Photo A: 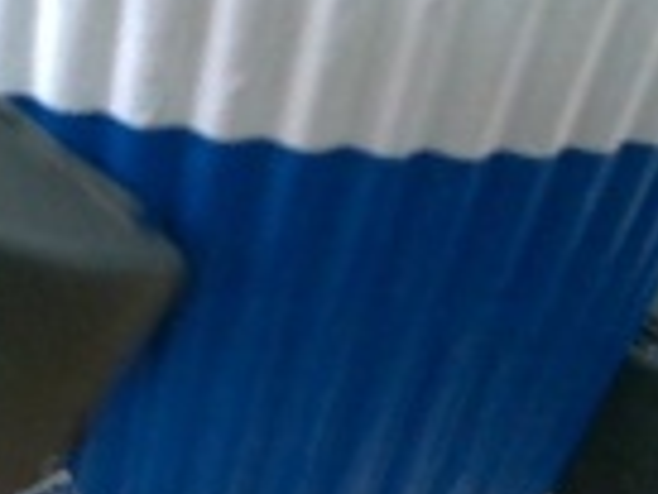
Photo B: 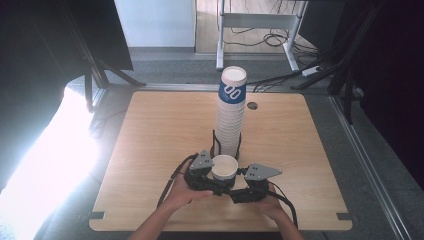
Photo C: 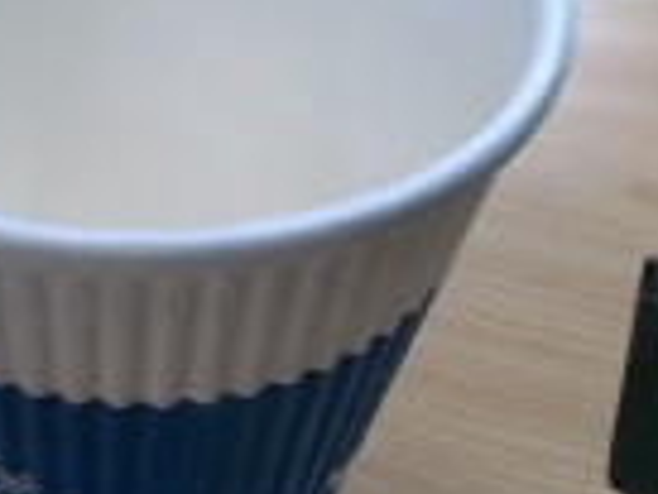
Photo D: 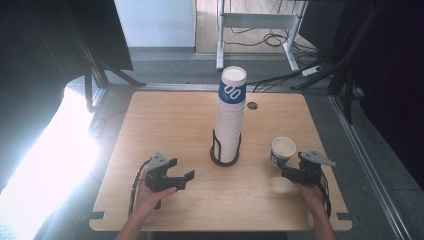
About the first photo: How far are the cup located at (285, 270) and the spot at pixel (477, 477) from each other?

2.3 centimeters

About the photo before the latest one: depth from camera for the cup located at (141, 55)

14.2 centimeters

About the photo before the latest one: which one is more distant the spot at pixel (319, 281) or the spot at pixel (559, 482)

The spot at pixel (559, 482)

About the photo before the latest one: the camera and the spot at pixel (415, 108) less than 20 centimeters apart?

Yes

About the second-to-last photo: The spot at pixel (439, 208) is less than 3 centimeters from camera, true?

No

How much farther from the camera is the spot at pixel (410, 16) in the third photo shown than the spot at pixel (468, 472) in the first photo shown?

5.8 centimeters

